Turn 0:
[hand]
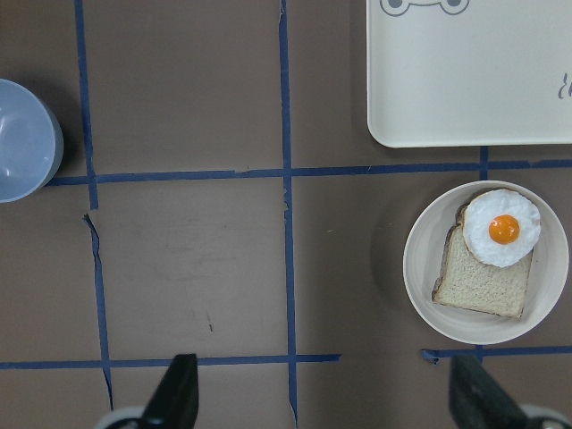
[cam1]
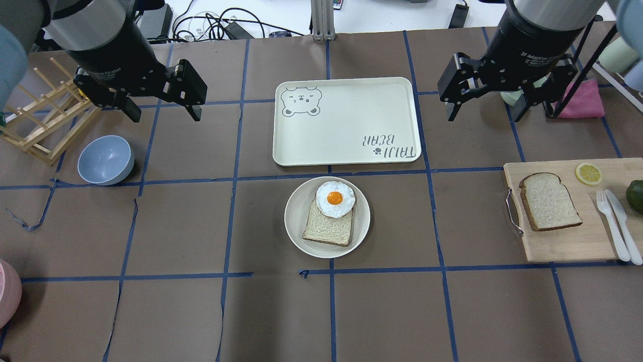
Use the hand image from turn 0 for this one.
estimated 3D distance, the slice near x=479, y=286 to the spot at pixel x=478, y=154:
6.4 inches
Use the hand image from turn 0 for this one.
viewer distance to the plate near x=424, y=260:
20.4 inches
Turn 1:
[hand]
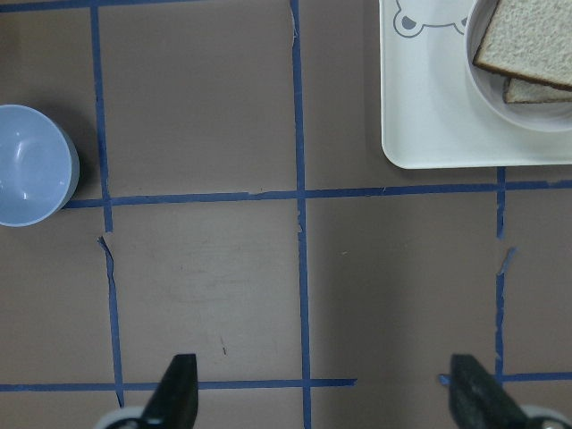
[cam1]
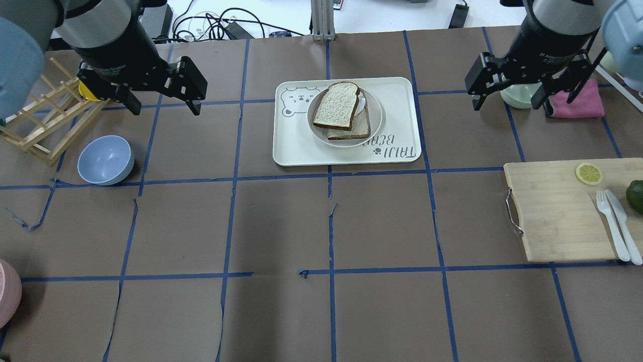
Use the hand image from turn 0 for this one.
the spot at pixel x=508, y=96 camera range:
19.6 inches
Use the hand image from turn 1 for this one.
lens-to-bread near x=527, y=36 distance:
17.8 inches
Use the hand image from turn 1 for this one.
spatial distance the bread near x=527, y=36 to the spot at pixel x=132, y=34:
18.0 inches
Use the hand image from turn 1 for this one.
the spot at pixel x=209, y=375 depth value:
21.0 inches
